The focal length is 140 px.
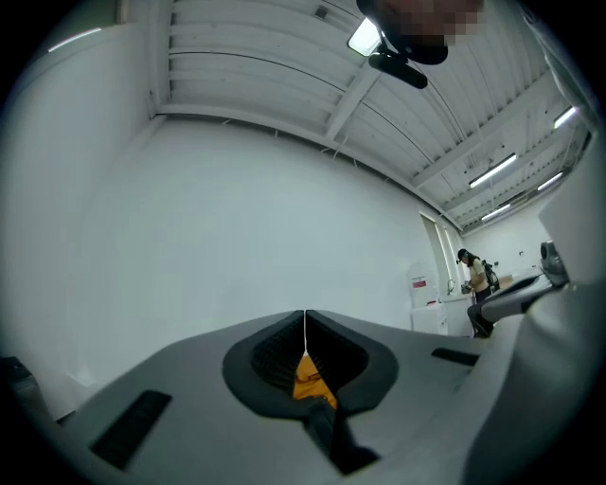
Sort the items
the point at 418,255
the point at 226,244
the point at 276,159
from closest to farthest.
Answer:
the point at 226,244
the point at 276,159
the point at 418,255

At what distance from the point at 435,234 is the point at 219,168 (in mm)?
3450

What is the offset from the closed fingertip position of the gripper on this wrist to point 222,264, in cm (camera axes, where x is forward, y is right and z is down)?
(62.4, -46.5, 7.2)

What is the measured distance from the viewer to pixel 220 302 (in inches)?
26.10

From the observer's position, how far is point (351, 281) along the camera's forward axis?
1042 millimetres

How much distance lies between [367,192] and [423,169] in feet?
4.72

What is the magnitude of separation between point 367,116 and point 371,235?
1353mm

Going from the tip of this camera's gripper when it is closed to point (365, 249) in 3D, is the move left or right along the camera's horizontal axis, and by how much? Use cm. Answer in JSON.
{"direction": "right", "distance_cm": 54.2}

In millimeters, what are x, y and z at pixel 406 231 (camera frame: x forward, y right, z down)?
(1664, 1376, -145)

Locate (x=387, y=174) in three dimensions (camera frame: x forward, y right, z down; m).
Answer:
(1.812, 1.239, -0.998)

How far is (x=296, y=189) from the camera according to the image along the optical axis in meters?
1.14

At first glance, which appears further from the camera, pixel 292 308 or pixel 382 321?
pixel 382 321

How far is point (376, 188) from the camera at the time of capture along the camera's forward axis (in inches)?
66.74

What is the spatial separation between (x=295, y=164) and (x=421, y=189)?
2.57 m

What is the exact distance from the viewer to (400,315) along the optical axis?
113.4 centimetres

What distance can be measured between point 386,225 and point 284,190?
1.19 m

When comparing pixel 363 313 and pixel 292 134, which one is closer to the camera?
pixel 363 313

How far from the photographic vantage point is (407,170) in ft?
6.27

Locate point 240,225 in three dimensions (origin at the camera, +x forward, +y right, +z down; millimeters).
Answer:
(855, -394, -104)

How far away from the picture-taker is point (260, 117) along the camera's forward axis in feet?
3.61

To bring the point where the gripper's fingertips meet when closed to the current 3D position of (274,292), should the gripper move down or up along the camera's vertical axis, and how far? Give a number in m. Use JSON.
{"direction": "down", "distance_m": 0.238}

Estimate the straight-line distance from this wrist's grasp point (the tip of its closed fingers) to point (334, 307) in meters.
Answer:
0.92

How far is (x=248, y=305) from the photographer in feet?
2.35

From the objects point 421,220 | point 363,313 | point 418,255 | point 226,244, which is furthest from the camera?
point 421,220

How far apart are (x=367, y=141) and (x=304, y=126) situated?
33.32 inches

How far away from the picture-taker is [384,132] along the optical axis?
4.492ft
